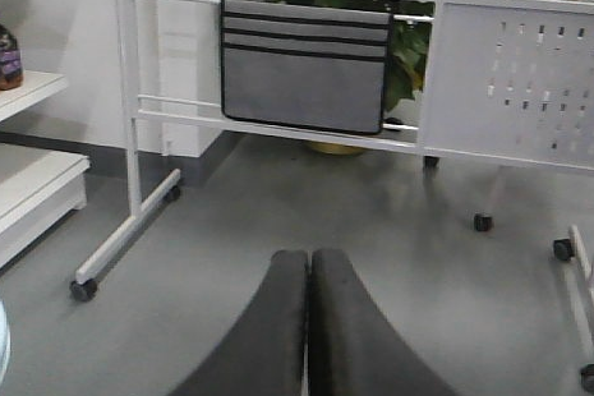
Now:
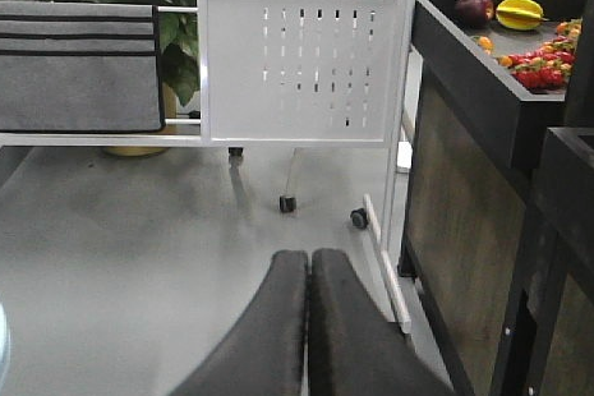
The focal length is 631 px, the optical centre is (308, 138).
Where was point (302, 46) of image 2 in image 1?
[535, 63]
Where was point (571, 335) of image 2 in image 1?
out of view
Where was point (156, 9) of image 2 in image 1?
[392, 17]
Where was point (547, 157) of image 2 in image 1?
out of view
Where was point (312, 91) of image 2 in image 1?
[539, 110]
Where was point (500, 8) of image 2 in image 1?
out of view
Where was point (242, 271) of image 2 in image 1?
[435, 283]
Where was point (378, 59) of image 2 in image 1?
out of view
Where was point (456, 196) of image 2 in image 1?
out of view
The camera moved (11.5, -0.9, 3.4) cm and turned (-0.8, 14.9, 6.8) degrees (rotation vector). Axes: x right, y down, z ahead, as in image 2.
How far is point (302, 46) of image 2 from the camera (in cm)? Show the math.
Same point in image 1: (535, 63)
Lens distortion: small
Without the rotation = (535, 63) rotated by (0.8, -14.9, -6.8) degrees = (352, 43)
Shift in x = 352 - 302 = 50 px
Pixels from centre = 352 - 308 = 44 px
Depth = (focal length * move right - pixels from centre * move ahead) / shift = (631 * 11.5 - 44 * 3.4) / 50 = (7256.5 - 149.6) / 50 = 7106.9 / 50 = 142.1 cm
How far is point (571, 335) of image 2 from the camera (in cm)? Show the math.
Same point in image 1: out of view, so can't triangulate
Depth: about 77.3 cm
